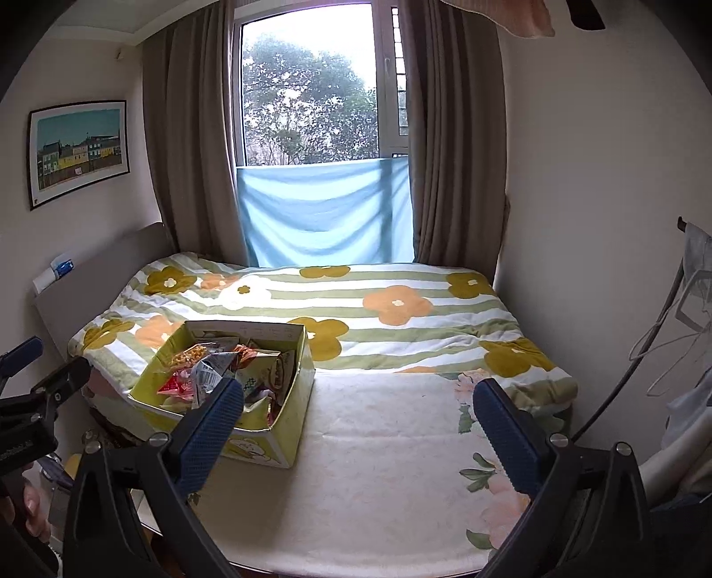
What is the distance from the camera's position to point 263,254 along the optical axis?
1760 mm

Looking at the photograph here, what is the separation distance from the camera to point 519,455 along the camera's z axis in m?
0.068

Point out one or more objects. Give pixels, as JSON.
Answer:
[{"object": "hanger", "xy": [676, 320]}]

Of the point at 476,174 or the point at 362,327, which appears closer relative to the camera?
the point at 362,327

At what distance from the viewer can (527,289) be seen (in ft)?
3.650

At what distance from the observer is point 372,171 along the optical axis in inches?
57.81

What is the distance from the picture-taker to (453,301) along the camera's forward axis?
44.81 inches

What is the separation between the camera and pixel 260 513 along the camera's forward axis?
310mm

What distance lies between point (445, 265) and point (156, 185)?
6.223 ft

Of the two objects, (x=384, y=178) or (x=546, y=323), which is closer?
(x=546, y=323)

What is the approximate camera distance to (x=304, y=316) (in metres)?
1.107

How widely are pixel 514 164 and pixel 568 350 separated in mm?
946

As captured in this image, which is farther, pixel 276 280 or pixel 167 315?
pixel 276 280

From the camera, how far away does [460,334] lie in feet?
3.153

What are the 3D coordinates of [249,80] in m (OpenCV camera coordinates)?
(-0.672, -1.414, 1.190)

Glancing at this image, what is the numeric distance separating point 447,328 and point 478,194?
0.816 meters

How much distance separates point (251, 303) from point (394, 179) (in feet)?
3.471

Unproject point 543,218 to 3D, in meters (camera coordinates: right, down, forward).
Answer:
(0.804, -0.367, 0.930)
